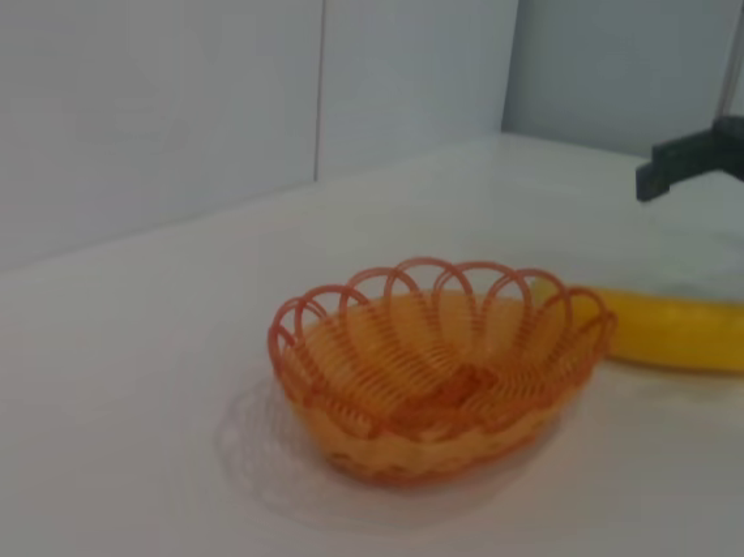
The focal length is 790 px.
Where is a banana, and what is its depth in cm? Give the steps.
Location: (679, 329)
Opposite edges: (664, 367), (672, 299)
Span in the image = √((672 - 664)² + (367 - 299)²) = 68 px
Real span ≈ 3.7 cm
Depth = focal length × real span / span in the image = 790 × 3.7 / 68 = 43.0 cm
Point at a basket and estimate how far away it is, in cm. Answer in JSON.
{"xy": [431, 432], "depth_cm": 29.1}
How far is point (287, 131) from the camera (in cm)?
66.4
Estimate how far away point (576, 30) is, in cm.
97.6
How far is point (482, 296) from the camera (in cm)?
42.8
